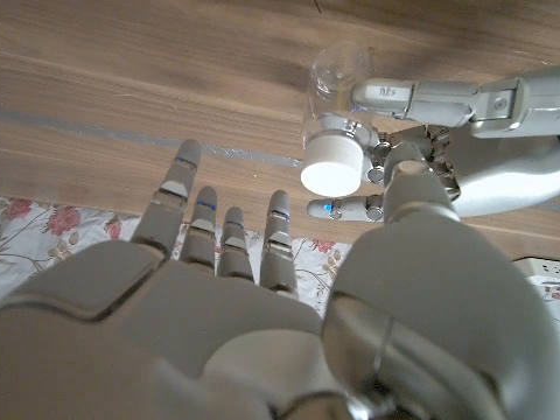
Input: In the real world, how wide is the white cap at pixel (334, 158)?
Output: 3.3 centimetres
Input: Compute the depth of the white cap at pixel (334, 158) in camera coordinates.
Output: 15.0 centimetres
